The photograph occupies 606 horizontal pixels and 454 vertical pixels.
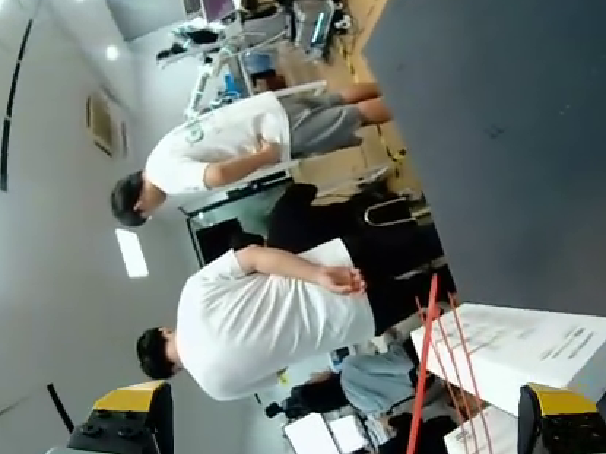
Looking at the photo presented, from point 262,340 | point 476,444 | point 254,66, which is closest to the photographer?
point 476,444

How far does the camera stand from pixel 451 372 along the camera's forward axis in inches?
12.30

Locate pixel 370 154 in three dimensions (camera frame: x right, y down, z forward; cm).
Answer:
(53.4, -60.3, 242.7)

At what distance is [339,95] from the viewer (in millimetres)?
1411

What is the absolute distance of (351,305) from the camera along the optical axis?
0.975 meters

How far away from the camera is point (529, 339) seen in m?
0.227

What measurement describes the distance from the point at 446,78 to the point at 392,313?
0.882m

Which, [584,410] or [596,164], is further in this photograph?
[596,164]

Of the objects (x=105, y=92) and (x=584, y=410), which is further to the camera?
(x=105, y=92)

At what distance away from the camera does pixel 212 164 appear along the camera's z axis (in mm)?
1098

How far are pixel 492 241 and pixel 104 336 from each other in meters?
2.836

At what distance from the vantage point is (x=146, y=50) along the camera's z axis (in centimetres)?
431.8

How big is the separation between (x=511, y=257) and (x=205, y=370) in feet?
3.122

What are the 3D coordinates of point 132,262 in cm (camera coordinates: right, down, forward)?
(-204.4, 36.0, 324.1)

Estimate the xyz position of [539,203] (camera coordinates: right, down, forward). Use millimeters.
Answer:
(235, -30, 243)

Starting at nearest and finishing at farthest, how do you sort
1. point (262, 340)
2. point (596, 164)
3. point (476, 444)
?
point (596, 164) → point (476, 444) → point (262, 340)

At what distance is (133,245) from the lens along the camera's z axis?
342.7 centimetres

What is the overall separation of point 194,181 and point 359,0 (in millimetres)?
1654

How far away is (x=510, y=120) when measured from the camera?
248 mm

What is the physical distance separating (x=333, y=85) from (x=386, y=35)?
7.950 feet

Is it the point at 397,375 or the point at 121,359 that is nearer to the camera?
the point at 397,375

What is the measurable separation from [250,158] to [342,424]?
89.60 inches

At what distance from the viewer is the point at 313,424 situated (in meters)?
2.157
